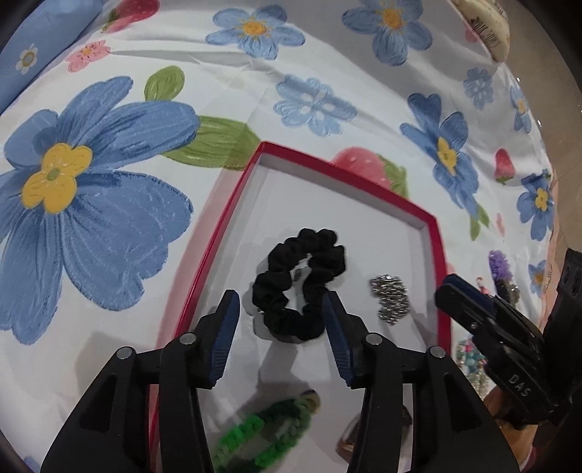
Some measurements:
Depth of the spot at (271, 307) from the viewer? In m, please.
The distance from the camera to the spot at (271, 307) is 0.135 m.
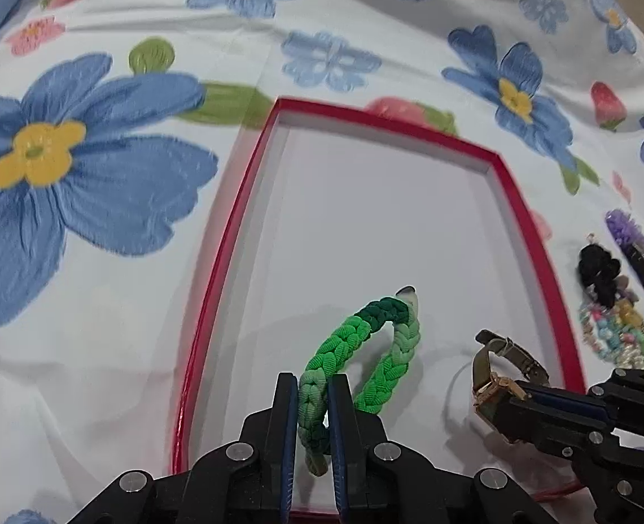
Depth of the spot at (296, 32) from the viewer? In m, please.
The distance from the camera to the spot at (296, 32) is 0.341 m.
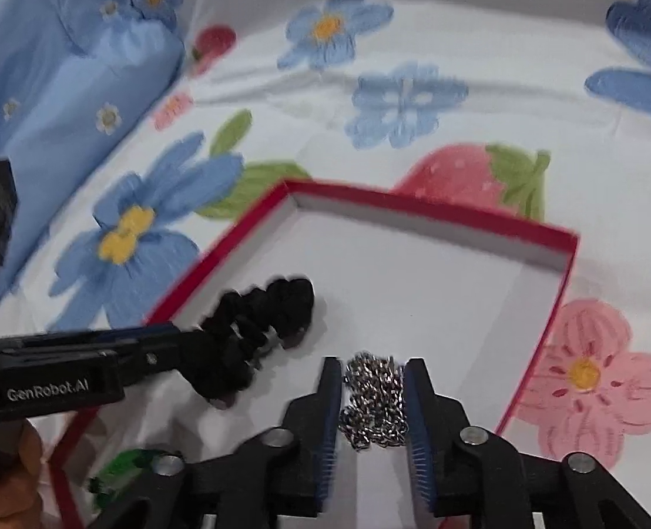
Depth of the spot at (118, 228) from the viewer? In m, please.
The distance from the camera to the spot at (118, 228) is 0.362 m.
